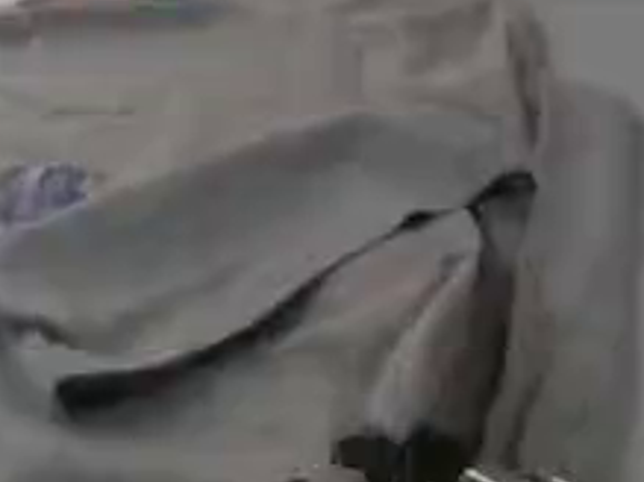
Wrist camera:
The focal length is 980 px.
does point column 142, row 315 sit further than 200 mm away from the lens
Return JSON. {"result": true}
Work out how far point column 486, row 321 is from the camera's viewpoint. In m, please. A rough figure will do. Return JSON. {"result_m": 0.29}
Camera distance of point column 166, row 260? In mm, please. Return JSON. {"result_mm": 329}
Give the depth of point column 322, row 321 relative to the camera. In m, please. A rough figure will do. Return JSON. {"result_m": 0.29}
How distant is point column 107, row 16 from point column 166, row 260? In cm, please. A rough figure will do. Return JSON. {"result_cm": 22}
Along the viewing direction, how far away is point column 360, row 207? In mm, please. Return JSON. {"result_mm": 338}
